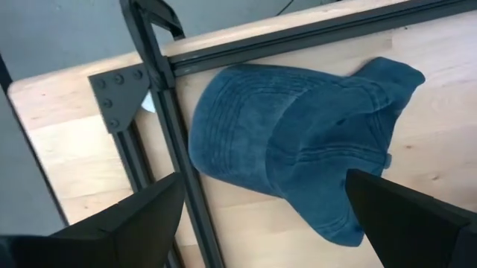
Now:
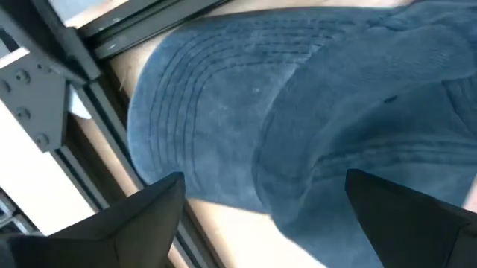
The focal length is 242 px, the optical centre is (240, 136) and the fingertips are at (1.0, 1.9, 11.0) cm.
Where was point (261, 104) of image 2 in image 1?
[277, 114]
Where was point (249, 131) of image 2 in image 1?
[268, 128]
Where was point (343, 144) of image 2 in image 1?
[315, 144]
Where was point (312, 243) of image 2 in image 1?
[295, 195]
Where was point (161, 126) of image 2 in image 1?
[215, 120]
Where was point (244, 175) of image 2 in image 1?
[261, 154]
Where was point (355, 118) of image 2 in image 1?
[322, 129]
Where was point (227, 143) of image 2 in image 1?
[255, 133]
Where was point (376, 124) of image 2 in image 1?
[330, 133]
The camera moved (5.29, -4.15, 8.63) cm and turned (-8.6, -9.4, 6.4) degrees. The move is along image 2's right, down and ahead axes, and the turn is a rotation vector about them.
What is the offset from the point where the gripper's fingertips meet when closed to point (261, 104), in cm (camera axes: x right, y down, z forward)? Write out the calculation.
Match in image 1: (277, 114)
Lens distortion: small
With the camera's turn undone = (277, 114) rotated by (8.6, 9.4, -6.4) degrees = (316, 68)
Parallax in x = 316 - 261 = 55 px
Pixels from centre = 316 - 240 = 76 px
Depth = (focal length * move right - pixels from centre * move ahead) / parallax = (242 * 5.29 - 76 * 8.63) / 55 = (1280.18 - 655.88) / 55 = 624.3 / 55 = 11.4 cm
Right of the camera = (x - centre x) * depth / focal length = (261 - 240) * 11.4 / 242 = 1.0 cm
Down from the camera = (y - centre y) * depth / focal length = (104 - 136) * 11.4 / 242 = -1.5 cm
From the fingertips = (right, down, depth) - fingertips = (1.0, -1.5, 11.4) - (1.0, 1.9, 11.0) = (0.0, -3.4, 0.4) cm
Between the fingers? no
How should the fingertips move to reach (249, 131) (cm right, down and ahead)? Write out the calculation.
Match in image 1: (268, 128)
Lens distortion: small
With the camera's turn undone = (268, 128) rotated by (8.6, 9.4, -6.4) degrees = (307, 85)
Parallax in x = 307 - 249 = 58 px
Pixels from centre = 307 - 240 = 67 px
Depth = (focal length * move right - pixels from centre * move ahead) / parallax = (242 * 5.29 - 67 * 8.63) / 58 = (1280.18 - 578.21) / 58 = 701.97 / 58 = 12.1 cm
Right of the camera = (x - centre x) * depth / focal length = (249 - 240) * 12.1 / 242 = 0.4 cm
Down from the camera = (y - centre y) * depth / focal length = (131 - 136) * 12.1 / 242 = -0.2 cm
From the fingertips = (right, down, depth) - fingertips = (0.4, -0.2, 12.1) - (1.0, 1.9, 11.0) = (-0.6, -2.1, 1.1) cm
Between the fingers? no
